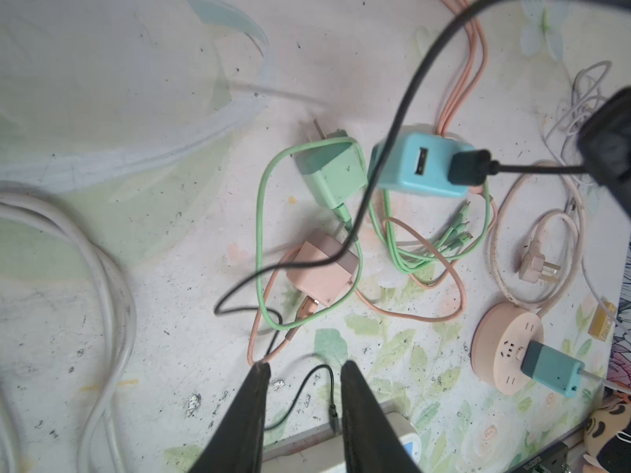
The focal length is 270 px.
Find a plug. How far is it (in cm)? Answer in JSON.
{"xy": [549, 367], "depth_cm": 31.1}
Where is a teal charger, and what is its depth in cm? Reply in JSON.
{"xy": [415, 171], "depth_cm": 14.8}
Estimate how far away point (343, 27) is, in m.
0.219
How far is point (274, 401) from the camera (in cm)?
23.5
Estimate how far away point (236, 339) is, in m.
0.215
